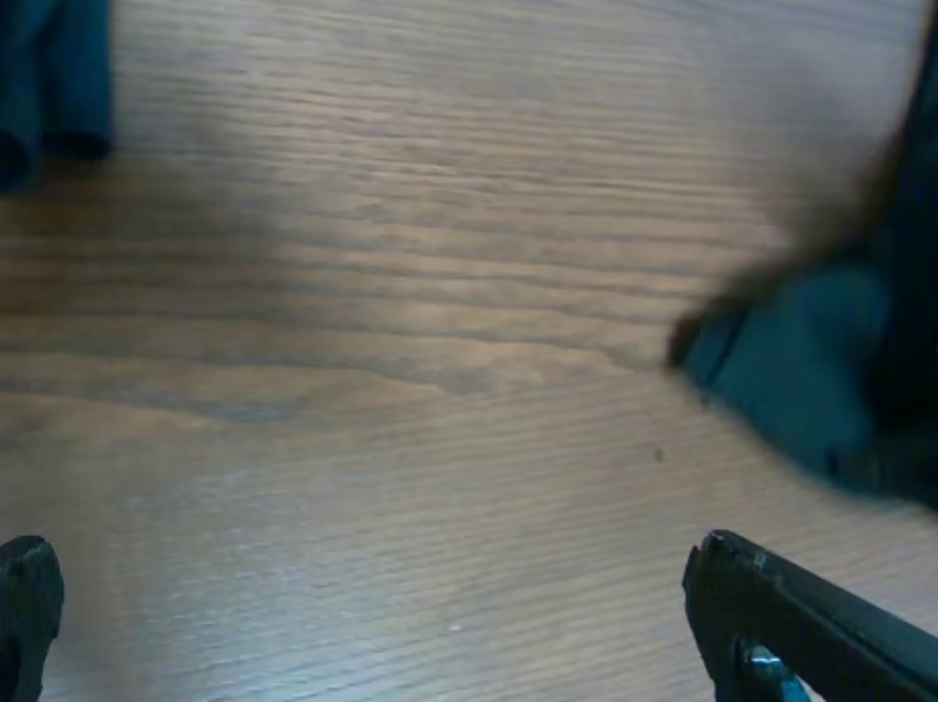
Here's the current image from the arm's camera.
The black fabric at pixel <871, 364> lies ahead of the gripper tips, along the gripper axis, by 0.22 metres.
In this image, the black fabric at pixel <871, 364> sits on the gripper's right.
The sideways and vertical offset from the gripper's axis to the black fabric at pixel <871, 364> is 0.25 metres right and 0.09 metres down.
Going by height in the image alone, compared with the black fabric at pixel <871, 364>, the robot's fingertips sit lower.
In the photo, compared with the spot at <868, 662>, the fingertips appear higher.
